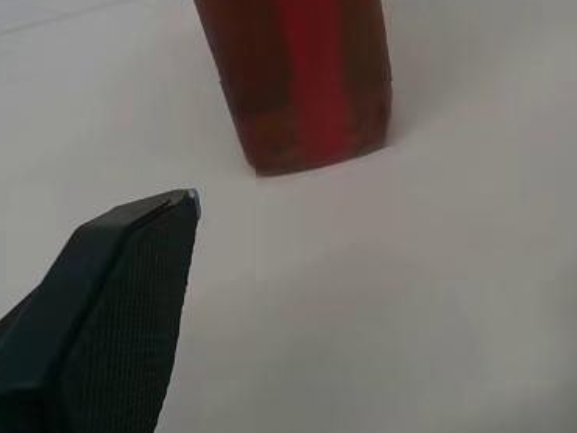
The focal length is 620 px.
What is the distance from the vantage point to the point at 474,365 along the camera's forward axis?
0.111m

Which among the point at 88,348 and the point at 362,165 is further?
the point at 362,165

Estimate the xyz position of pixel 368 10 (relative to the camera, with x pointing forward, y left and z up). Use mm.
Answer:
(141, -19, 49)

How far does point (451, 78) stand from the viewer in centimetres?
17.6

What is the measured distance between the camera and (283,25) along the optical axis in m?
0.138

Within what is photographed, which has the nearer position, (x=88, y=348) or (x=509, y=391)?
(x=88, y=348)

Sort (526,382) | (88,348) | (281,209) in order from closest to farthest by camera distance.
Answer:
(88,348), (526,382), (281,209)

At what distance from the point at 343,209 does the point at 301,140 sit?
22mm

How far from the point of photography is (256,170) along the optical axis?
0.544 feet

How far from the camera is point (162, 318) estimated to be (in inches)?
3.39

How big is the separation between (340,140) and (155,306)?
8.9 centimetres

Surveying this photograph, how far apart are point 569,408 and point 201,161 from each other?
112 mm

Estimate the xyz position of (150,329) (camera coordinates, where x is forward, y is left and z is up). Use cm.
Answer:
(8.2, 1.7, -1.4)

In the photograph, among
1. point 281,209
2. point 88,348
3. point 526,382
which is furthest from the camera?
point 281,209

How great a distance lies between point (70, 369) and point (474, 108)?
0.437 ft

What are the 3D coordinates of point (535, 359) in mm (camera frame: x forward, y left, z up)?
(106, -43, -25)

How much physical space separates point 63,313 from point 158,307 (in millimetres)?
18

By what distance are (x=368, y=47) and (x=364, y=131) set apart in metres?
0.024

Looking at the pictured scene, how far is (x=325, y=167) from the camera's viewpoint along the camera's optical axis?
0.533 feet

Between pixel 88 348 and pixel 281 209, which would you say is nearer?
pixel 88 348

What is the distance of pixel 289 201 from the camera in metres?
0.156

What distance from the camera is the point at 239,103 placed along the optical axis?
0.499 ft

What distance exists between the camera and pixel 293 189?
15.9 cm
